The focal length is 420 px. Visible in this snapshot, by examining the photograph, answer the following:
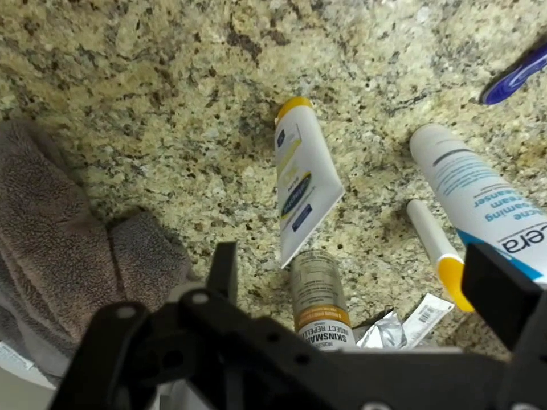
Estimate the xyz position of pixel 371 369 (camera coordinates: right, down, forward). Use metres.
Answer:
(0.021, 0.035, 0.088)

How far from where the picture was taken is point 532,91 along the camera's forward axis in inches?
13.68

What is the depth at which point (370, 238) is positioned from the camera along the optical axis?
1.417ft

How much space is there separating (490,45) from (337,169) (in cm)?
15.5

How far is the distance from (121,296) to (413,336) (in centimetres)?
35.0

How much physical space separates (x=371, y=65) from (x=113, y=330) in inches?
11.64

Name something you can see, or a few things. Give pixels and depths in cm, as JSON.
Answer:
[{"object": "slim white tube", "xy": [435, 242], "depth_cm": 34.7}, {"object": "cleanser", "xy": [502, 206], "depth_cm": 25.5}]

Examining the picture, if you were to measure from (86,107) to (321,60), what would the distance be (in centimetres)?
19.4

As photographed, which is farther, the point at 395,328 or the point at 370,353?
the point at 395,328

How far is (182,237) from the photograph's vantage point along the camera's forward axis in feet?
1.38

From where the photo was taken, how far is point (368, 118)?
14.06 inches

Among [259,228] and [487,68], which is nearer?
[487,68]

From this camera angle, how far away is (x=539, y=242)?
22.8cm

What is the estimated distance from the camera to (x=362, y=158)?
378 mm

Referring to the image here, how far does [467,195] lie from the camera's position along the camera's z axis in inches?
10.87

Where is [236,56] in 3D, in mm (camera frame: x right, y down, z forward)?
(-28, -115, 322)

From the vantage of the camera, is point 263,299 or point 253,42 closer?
point 253,42

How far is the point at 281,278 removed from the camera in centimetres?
45.6
